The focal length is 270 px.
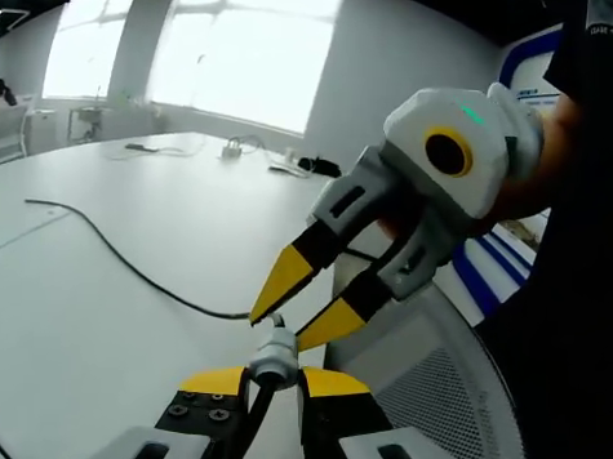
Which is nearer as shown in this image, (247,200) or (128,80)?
(247,200)

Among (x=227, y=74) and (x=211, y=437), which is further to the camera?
(x=227, y=74)

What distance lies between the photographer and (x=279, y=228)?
693 millimetres

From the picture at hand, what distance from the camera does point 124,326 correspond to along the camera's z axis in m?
0.264

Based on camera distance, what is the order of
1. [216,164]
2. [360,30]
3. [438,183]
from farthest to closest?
[360,30] → [216,164] → [438,183]

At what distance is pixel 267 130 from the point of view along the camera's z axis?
7.919 feet

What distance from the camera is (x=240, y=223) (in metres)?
0.650

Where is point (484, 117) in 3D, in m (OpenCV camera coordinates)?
(0.090, -0.056, 0.106)

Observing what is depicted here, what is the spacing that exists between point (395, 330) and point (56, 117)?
12.784 feet

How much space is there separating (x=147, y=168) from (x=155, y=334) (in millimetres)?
772

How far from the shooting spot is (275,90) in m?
2.322

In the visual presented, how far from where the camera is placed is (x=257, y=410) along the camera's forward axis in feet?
0.285

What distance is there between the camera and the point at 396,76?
2005 mm

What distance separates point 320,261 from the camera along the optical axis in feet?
0.513

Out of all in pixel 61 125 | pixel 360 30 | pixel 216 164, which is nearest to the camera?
pixel 216 164

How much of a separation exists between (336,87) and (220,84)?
1155mm

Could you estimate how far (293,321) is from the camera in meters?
0.388

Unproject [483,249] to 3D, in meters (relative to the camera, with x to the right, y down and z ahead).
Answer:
(1.275, 0.119, 1.658)

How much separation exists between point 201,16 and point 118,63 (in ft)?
4.016

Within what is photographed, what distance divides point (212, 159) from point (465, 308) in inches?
73.64

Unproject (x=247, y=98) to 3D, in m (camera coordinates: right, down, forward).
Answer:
(-0.539, -1.279, 2.390)

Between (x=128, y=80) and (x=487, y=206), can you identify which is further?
(x=128, y=80)

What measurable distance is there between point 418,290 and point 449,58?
8.604ft
